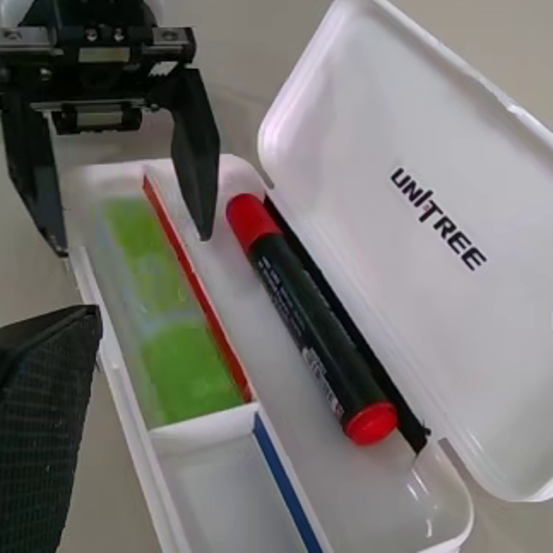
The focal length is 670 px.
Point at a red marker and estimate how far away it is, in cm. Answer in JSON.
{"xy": [365, 411], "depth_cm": 21.9}
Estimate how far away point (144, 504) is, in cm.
20.7
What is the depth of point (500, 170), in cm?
23.8
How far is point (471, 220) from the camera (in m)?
0.245
